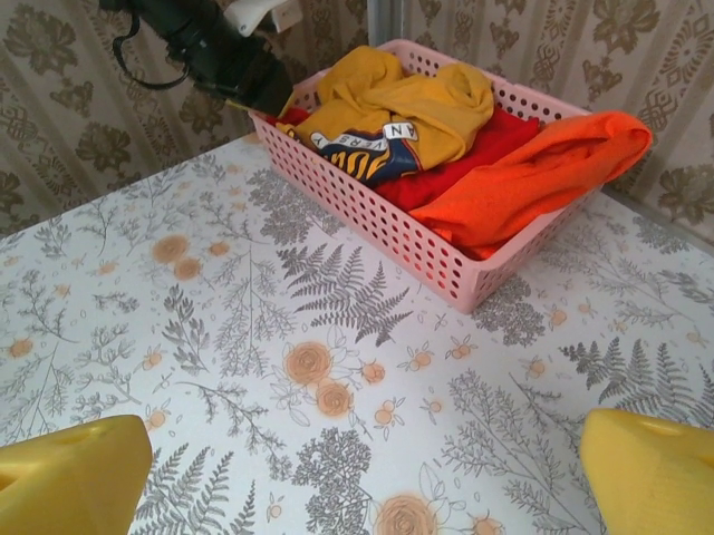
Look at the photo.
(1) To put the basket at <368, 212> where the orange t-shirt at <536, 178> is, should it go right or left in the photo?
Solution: Right.
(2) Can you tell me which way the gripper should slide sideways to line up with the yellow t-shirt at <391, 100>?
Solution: Right.
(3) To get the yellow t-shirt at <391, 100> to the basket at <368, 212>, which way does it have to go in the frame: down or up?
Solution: Down.
